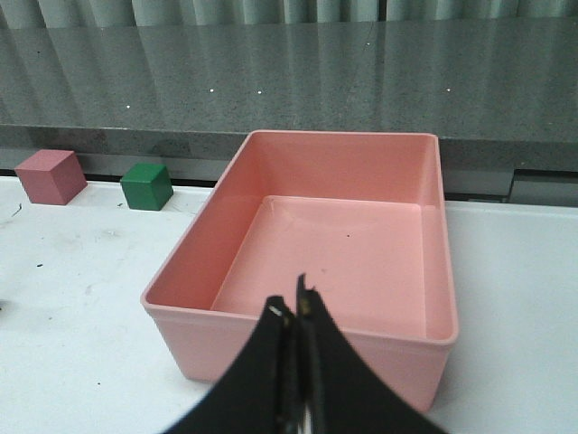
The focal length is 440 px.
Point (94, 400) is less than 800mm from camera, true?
Yes

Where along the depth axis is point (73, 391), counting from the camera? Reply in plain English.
Measured from the camera, point (73, 391) is 40.7cm away.

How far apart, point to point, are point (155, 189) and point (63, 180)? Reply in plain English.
A string stretched from point (155, 189) to point (63, 180) would measure 15.2cm.

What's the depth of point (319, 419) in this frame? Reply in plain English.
From the lens, point (319, 419) is about 6.6cm away.

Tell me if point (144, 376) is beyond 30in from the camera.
No

